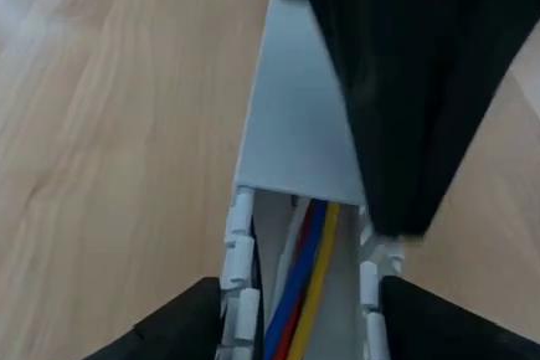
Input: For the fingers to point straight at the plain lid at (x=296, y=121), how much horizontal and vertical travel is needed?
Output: Left 0.2 centimeters; up 4.3 centimeters
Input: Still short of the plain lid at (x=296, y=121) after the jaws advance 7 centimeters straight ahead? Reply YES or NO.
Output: NO
